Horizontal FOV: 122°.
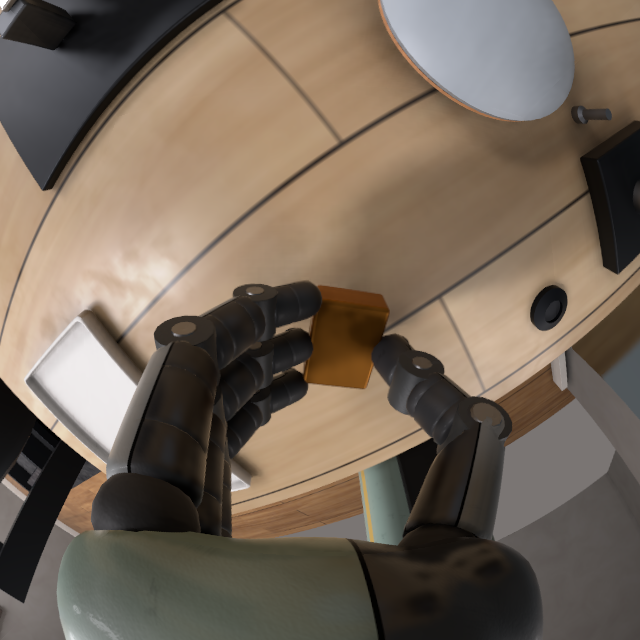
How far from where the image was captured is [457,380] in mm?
198

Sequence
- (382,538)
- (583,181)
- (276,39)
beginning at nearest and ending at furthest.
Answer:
(276,39) → (583,181) → (382,538)

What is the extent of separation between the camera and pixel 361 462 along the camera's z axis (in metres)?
0.240

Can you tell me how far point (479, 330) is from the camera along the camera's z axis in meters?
0.179

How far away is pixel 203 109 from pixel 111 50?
2.75 inches

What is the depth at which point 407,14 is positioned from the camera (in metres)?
0.072

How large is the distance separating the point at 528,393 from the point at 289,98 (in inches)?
65.27

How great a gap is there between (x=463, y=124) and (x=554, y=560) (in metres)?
4.301

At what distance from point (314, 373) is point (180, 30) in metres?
0.189

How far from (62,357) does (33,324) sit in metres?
0.040

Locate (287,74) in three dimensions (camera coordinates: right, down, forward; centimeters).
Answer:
(-1.5, -11.6, 10.8)

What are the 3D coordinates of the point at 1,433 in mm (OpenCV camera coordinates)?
(-620, 221, 314)

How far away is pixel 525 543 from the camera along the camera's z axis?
2.323 meters

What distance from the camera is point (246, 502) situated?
276 mm

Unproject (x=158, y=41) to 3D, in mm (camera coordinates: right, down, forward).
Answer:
(-79, -136, 86)

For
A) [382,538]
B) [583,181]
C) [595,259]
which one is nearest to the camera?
[583,181]

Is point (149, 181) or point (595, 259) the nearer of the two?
point (149, 181)

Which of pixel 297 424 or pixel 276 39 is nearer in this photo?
pixel 276 39

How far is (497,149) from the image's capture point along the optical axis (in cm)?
12.5

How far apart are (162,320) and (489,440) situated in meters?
0.179

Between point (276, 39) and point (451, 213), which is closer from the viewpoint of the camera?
point (276, 39)

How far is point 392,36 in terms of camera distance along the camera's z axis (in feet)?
0.280

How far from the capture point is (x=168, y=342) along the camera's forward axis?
0.070 metres
